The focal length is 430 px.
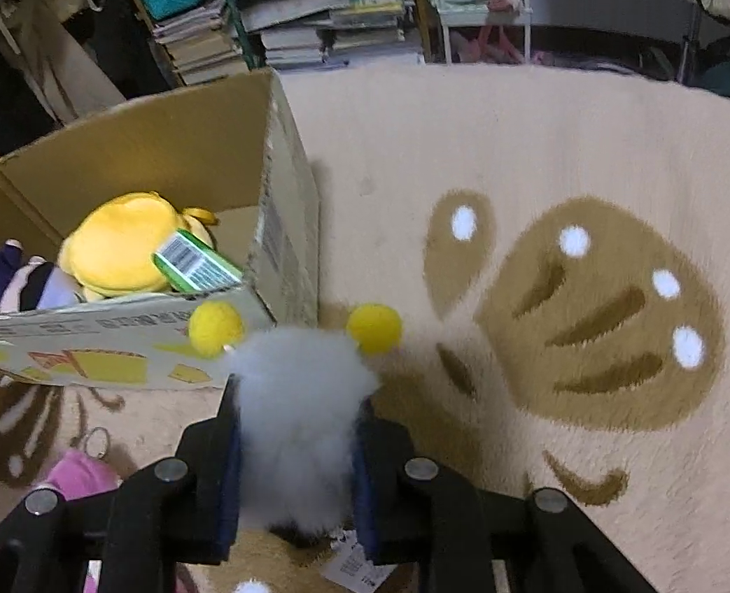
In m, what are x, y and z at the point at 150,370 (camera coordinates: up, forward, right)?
(-0.041, 0.210, -0.114)

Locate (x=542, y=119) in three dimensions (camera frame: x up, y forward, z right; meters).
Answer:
(0.147, 0.326, 0.157)

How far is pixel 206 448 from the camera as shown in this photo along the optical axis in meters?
0.081

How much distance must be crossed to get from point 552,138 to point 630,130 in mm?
84

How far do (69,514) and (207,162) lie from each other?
0.820 feet

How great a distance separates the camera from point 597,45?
1.048m

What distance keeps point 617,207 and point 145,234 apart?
32.3cm

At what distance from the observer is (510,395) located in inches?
8.54

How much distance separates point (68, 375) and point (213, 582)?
0.519 ft

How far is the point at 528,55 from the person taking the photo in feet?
2.544

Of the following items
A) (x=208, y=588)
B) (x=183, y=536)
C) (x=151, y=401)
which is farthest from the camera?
(x=151, y=401)

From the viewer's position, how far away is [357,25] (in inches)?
35.60

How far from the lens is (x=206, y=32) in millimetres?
868

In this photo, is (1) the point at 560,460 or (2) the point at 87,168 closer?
(1) the point at 560,460

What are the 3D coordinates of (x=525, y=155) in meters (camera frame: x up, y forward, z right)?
(0.105, 0.304, 0.126)

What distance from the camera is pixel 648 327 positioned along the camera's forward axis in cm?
21.9

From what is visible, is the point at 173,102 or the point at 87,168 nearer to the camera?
the point at 173,102

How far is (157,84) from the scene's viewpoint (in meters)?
1.022

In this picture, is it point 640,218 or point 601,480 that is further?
point 640,218

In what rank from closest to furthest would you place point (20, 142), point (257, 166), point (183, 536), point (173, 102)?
point (183, 536) < point (173, 102) < point (257, 166) < point (20, 142)

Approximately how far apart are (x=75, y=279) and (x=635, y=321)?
0.368 m

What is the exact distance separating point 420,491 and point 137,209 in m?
0.270

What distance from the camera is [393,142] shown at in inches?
13.15
